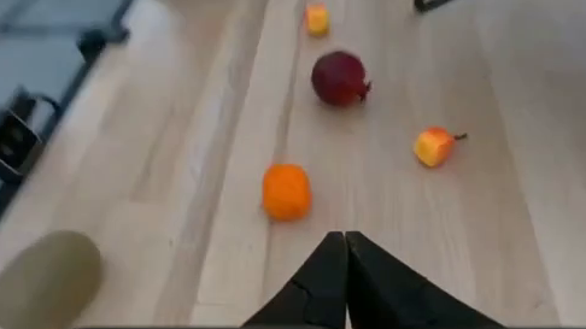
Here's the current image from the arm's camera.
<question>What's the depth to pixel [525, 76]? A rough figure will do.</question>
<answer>roughly 36 centimeters</answer>
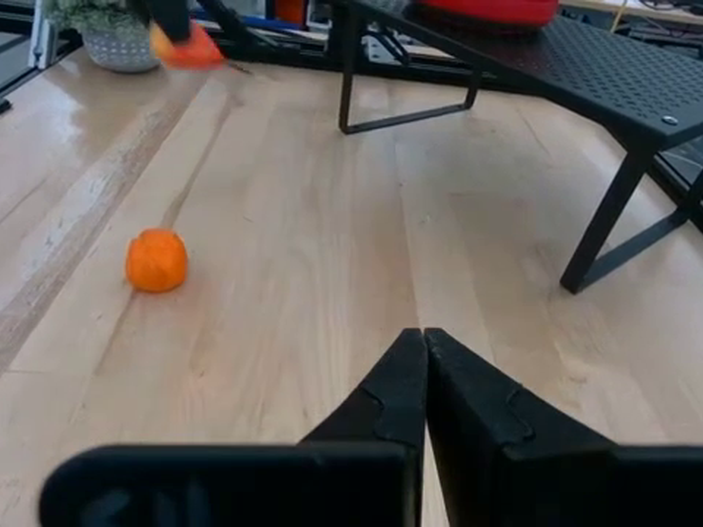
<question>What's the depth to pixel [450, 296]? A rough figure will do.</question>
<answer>roughly 34 centimeters</answer>
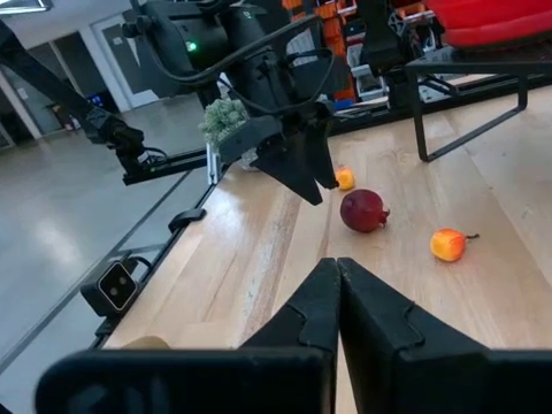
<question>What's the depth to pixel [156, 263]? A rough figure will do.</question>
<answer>roughly 51 centimeters</answer>
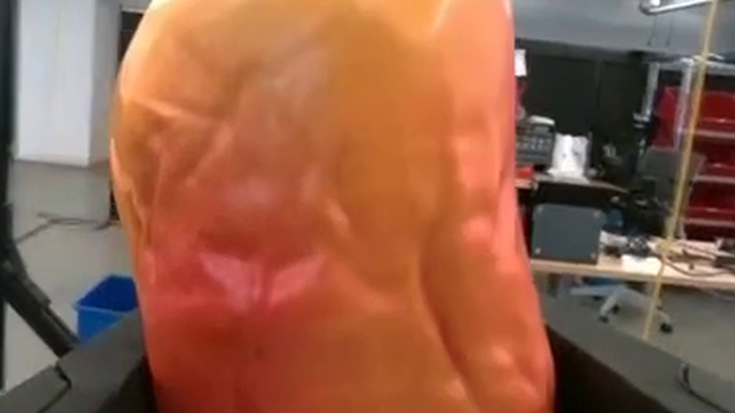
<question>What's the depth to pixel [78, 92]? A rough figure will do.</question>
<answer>roughly 495 centimeters</answer>
